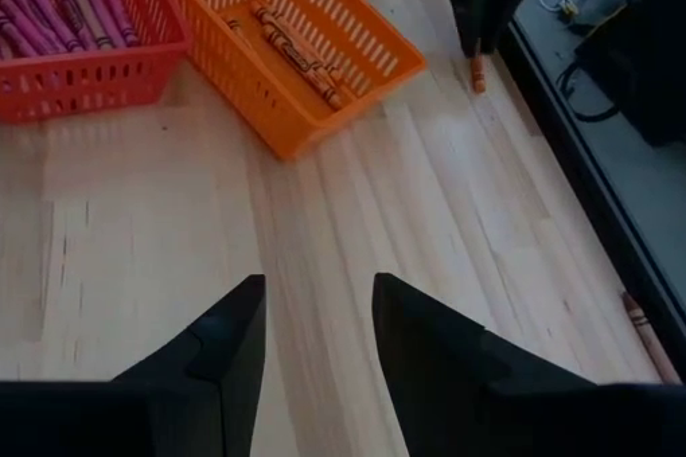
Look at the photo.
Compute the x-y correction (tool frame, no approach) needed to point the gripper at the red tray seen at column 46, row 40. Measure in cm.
14.8 centimetres to the left / 6.4 centimetres up.
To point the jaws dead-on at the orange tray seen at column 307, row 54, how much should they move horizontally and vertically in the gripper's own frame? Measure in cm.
0.9 centimetres to the right / 5.6 centimetres up.
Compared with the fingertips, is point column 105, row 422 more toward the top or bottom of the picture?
Bottom.
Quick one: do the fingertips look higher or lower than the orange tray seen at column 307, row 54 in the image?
Lower.
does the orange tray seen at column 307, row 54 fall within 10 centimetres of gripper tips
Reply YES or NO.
NO.
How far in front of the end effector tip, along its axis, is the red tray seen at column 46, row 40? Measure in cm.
~17.5 centimetres.
